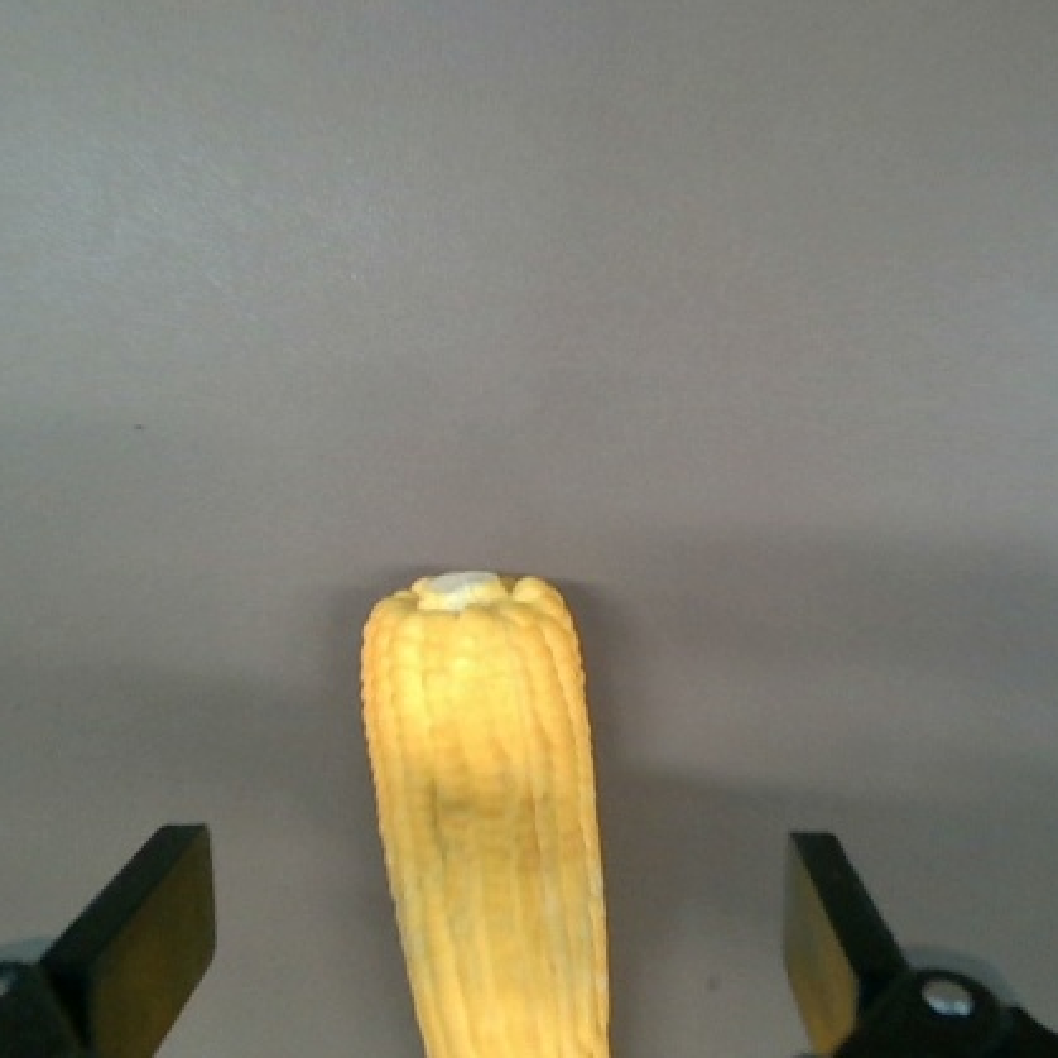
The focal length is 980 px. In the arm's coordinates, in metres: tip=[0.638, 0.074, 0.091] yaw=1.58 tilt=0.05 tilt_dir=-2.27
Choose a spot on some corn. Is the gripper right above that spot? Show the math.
Corn: pixel (473, 660)
Going straight down, the gripper lands at: (527, 758)
Error right in the image: about -0.011 m
Error up in the image: about 0.021 m
Image right, in the arm's axes = (cos(yaw), sin(yaw)) = (cos(1.58), sin(1.58)) = (-0.009, 1.000)
Image up, in the arm's axes = (-sin(yaw), cos(yaw)) = (-1.000, -0.009)
Move = error right * image right + error up * image up = -0.011 * (-0.009, 1.000) + 0.021 * (-1.000, -0.009) = (-0.021, -0.011) m
Target = tip + move = (0.638, 0.074) + (-0.021, -0.011) = (0.617, 0.063) m
Length of the move = sqrt((-0.021)^2 + (-0.011)^2) = 0.024 m
Lined up (within 0.02 m)? 0.024 >= 0.02, so no
